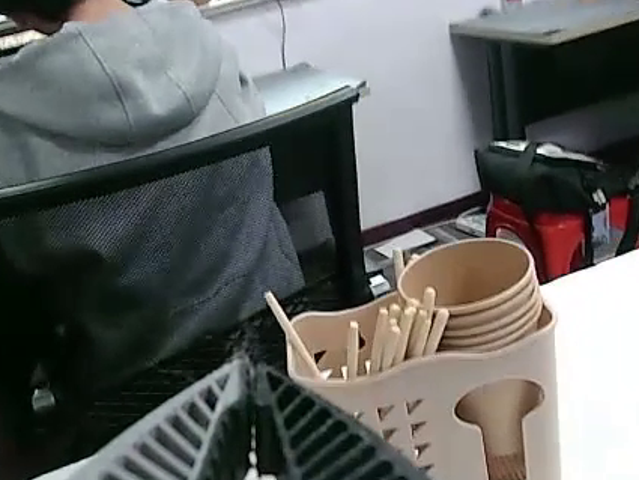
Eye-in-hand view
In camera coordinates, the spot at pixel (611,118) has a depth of 104 in.
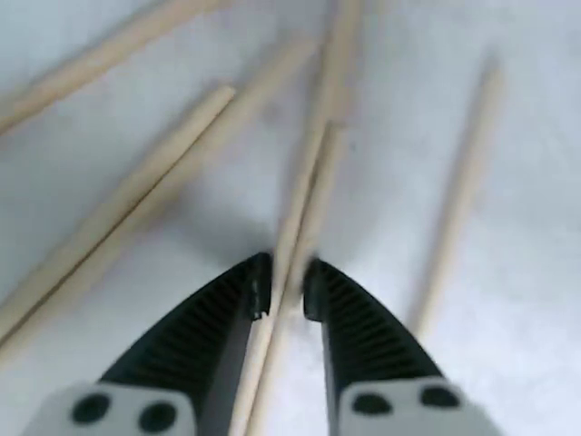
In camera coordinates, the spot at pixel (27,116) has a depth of 5 in.
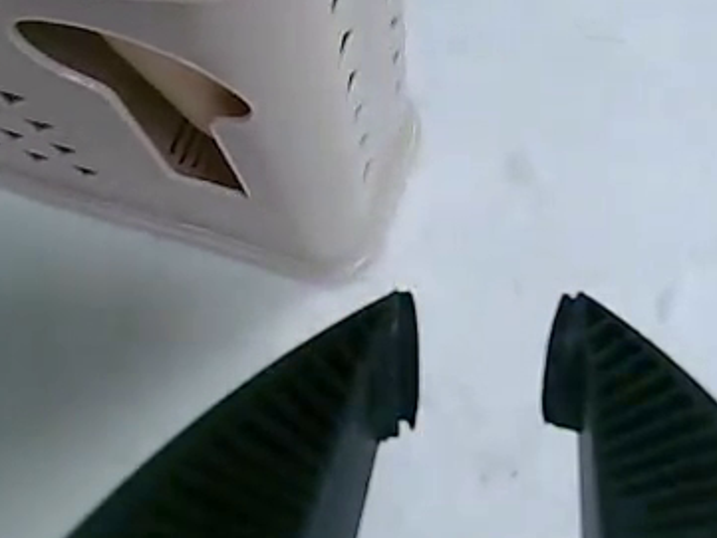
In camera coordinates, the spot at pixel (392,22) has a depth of 9 in.
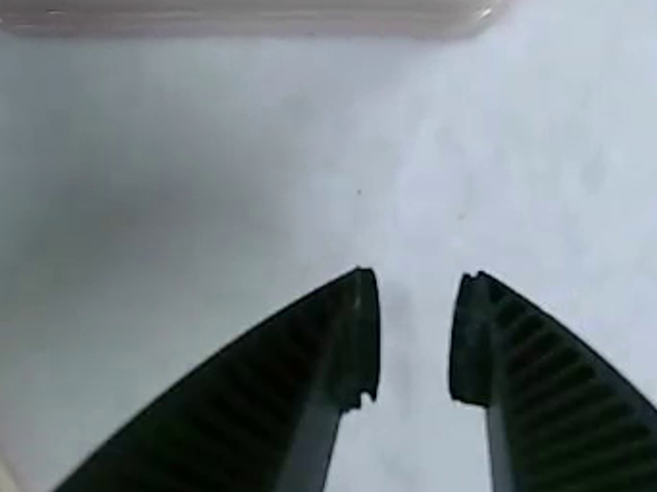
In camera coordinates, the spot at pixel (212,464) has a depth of 4 in.
